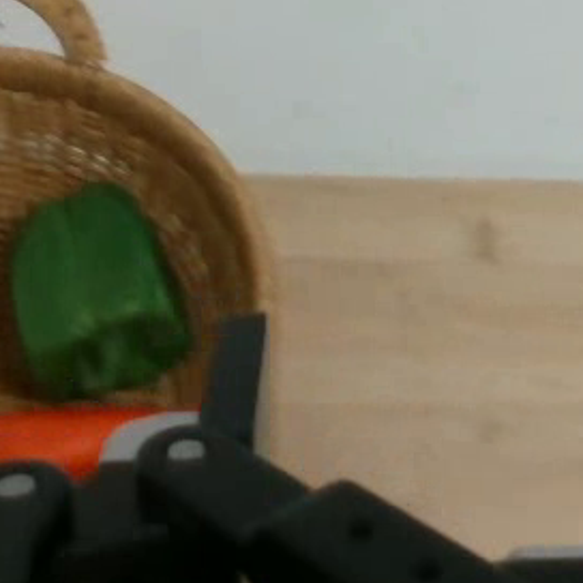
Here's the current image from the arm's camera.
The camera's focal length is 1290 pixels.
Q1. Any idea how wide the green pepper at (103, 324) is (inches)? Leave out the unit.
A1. 2.5

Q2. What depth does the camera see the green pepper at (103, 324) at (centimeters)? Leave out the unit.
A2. 50.3

